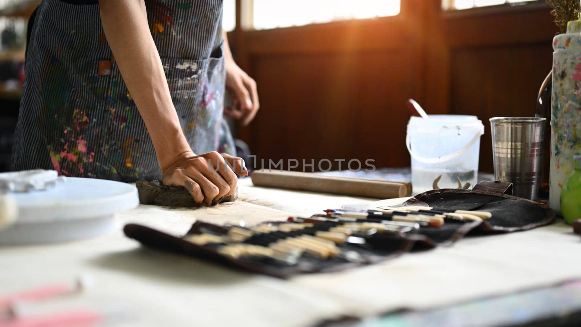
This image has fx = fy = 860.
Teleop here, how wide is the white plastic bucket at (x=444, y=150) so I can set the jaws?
0.18 m
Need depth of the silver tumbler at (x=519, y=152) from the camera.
1.59 m
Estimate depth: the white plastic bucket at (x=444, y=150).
1.77 m
